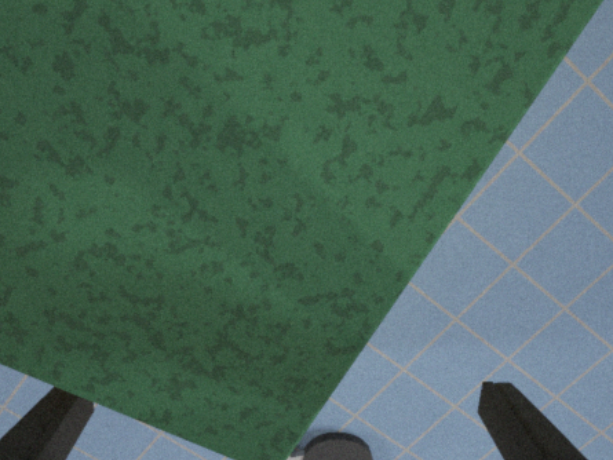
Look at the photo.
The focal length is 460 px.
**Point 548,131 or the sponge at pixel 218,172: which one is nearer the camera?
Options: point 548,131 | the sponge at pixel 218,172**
the sponge at pixel 218,172

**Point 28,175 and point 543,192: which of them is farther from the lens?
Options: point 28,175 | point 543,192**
point 543,192

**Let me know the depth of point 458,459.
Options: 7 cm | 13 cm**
13 cm

